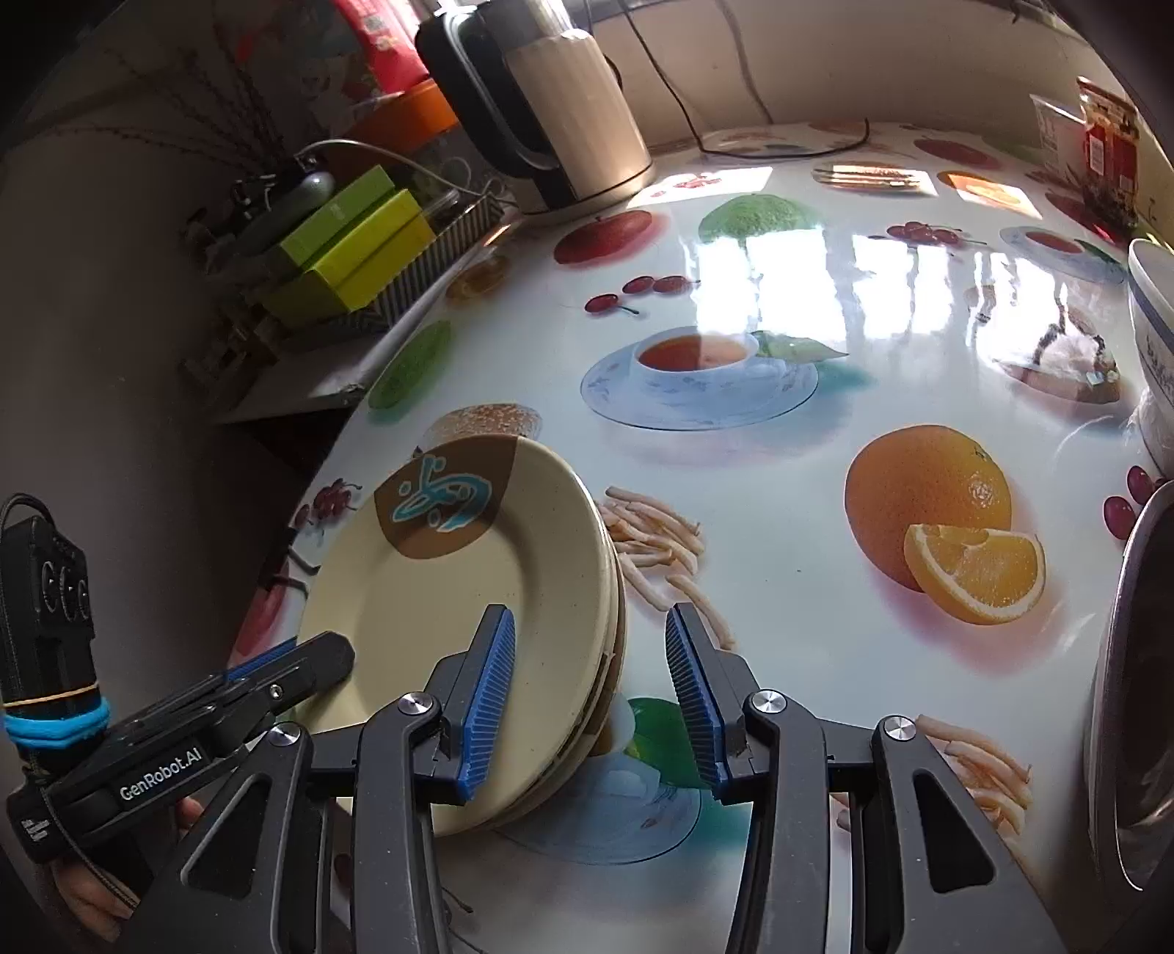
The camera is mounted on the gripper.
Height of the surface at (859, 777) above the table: 0.042 m
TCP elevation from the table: 0.017 m
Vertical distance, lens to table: 0.135 m
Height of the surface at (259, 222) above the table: 0.188 m
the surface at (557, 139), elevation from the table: 0.079 m
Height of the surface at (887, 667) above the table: 0.000 m
